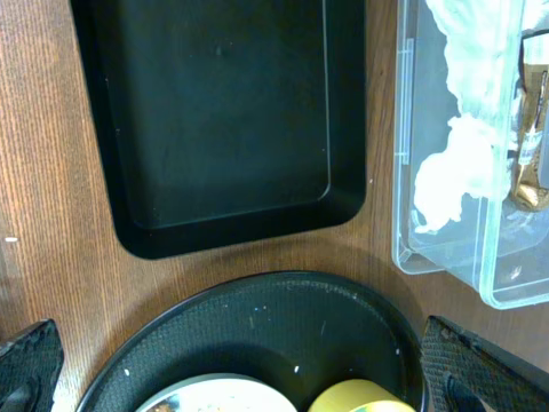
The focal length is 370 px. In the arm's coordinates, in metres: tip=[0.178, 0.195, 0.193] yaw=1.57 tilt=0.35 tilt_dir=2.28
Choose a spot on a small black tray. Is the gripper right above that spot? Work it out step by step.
Small black tray: at (227, 79)
Where the gripper would land: (173, 190)
Offset right in the picture: about 0.041 m
Offset up in the picture: about 0.084 m
Picture right, in the arm's axes = (cos(yaw), sin(yaw)) = (cos(1.57), sin(1.57)) = (0.001, 1.000)
Picture up, in the arm's axes = (-sin(yaw), cos(yaw)) = (-1.000, 0.001)
Move = offset right * picture right + offset up * picture up = 0.041 * (0.001, 1.000) + 0.084 * (-1.000, 0.001) = (-0.084, 0.041) m
Goal = tip + move = (0.178, 0.195) + (-0.084, 0.041) = (0.094, 0.236) m
Length of the move = sqrt((-0.084)^2 + 0.041^2) = 0.093 m
Lined up (within 0.02 m)? 0.093 >= 0.02, so no
